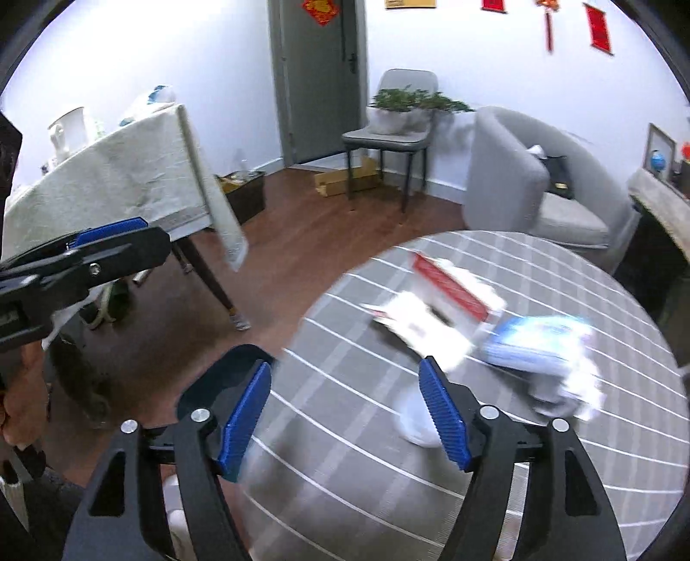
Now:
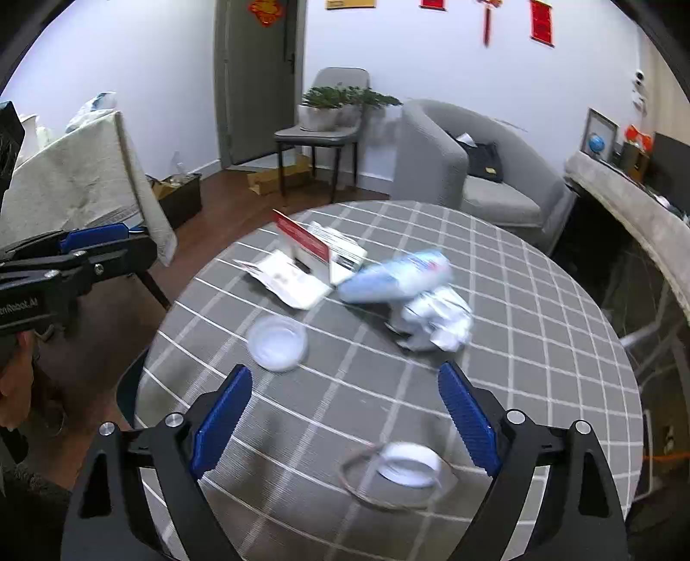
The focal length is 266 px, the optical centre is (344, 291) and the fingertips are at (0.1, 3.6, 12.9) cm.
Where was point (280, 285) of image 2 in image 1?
[418, 339]
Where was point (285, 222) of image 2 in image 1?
[428, 266]
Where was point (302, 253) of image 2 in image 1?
[442, 302]
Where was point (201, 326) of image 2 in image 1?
[328, 388]
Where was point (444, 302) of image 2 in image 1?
[589, 376]
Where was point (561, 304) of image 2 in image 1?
[649, 356]
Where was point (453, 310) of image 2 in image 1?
[593, 382]
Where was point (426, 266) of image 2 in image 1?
[581, 340]
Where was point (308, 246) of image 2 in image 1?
[456, 299]
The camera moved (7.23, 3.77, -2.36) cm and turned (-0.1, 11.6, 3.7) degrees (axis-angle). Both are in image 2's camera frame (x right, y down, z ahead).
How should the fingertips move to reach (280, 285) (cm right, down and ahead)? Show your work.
Same point in image 1: (418, 339)
Lens distortion: small
With the camera's turn undone = (418, 339) rotated by (0.1, -11.6, -3.7) degrees = (365, 334)
Disparity in x = 365 - 280 = 85 px
Pixels from centre = 365 - 344 = 21 px
Depth = (focal length · move right - pixels from centre · move ahead) / disparity = (266 · 7.23 - 21 · (-2.36)) / 85 = (1923.18 - (-49.56)) / 85 = 1972.74 / 85 = 23.2 cm
Right of the camera = (x - centre x) · depth / focal length = (280 - 344) · 23.2 / 266 = -5.6 cm
Down from the camera = (y - centre y) · depth / focal length = (285 - 291) · 23.2 / 266 = -0.5 cm
Offset = (right, down, depth) - fingertips = (-5.6, -0.5, 23.2) - (0.1, 3.6, 12.9) = (-5.7, -4.1, 10.3) cm
Between the fingers? no
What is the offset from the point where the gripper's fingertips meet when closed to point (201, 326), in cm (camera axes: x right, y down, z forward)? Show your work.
Same point in image 1: (328, 388)
Lens distortion: too large to triangulate
Estimated depth ≈ 18.6 cm
Right of the camera ≈ -11.3 cm
Down from the camera ≈ 2.8 cm
Offset = (right, down, depth) - fingertips = (-11.3, 2.8, 18.6) - (0.1, 3.6, 12.9) = (-11.4, -0.8, 5.7) cm
Between the fingers? no
